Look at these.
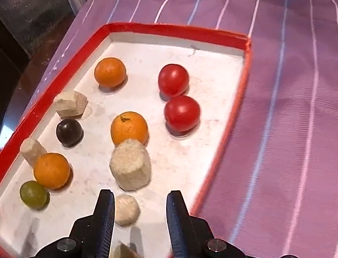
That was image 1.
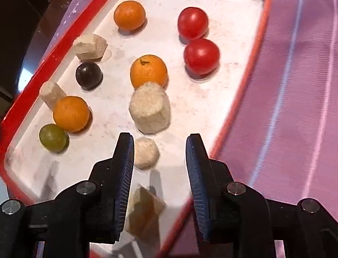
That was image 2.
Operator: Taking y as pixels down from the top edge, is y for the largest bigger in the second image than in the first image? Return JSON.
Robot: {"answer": "no"}
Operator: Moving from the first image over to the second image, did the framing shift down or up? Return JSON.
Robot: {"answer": "down"}
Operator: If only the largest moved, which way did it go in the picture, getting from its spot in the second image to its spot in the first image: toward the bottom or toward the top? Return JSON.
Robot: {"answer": "toward the bottom"}
